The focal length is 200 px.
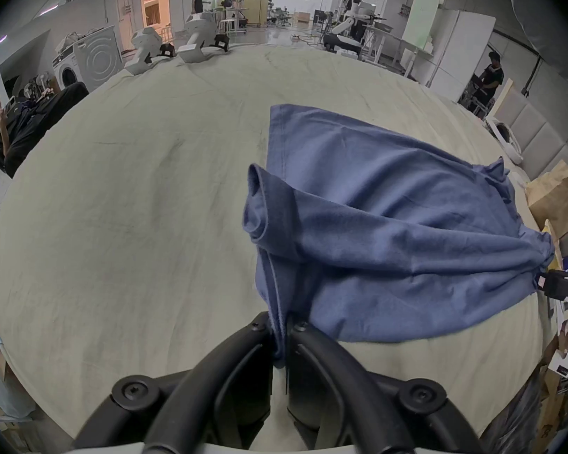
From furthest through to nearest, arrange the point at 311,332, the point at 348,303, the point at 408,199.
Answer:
the point at 408,199, the point at 348,303, the point at 311,332

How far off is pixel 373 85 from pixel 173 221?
1.921ft

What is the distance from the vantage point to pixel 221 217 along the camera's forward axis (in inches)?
6.61

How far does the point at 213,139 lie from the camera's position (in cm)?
22.0

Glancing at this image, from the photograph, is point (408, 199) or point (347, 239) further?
point (408, 199)

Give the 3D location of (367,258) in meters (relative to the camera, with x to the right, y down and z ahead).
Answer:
(0.064, 0.024, 0.143)

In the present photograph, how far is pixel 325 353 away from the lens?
67 mm

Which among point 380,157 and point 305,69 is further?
point 305,69

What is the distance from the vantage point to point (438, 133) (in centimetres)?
33.9

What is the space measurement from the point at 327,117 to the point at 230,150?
150 mm

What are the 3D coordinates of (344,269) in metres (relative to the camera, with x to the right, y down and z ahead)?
(0.048, 0.033, 0.149)

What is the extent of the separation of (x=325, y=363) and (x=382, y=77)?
31.16 inches

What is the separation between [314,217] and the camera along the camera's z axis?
0.147 m

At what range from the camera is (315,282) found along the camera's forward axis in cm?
14.2

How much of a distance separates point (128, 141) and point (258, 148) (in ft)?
0.660

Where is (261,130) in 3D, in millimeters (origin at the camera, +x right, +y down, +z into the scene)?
(-28, -125, 236)

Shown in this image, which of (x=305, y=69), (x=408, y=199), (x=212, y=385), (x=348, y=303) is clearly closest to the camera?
(x=212, y=385)

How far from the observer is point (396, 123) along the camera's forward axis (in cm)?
30.9

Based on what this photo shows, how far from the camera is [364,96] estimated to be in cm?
35.6

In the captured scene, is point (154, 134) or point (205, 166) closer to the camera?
point (205, 166)

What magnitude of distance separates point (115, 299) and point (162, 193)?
0.368 feet

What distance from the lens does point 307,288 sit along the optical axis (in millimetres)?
138

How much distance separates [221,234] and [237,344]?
0.103 metres
